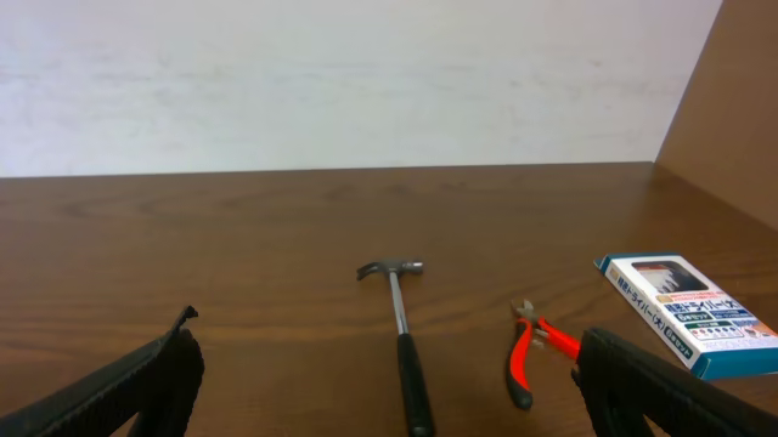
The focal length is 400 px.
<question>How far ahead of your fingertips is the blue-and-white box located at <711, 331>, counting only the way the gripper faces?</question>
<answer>That'd be 171 mm.</answer>
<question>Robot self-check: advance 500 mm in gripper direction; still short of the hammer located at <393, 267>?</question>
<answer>Nope.</answer>
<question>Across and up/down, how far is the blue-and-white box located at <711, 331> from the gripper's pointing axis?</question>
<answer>Go 254 mm to the right and 138 mm down.</answer>
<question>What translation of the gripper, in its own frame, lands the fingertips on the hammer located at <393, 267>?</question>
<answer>The hand-frame displacement from the fingertips to the hammer located at <393, 267> is 6 mm to the right, 135 mm down and 260 mm forward.</answer>
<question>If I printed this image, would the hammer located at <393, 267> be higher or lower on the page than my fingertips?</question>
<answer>The hammer located at <393, 267> is higher in the image.</answer>
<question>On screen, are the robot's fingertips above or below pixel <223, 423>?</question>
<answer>The robot's fingertips appear above pixel <223, 423> in the frame.</answer>
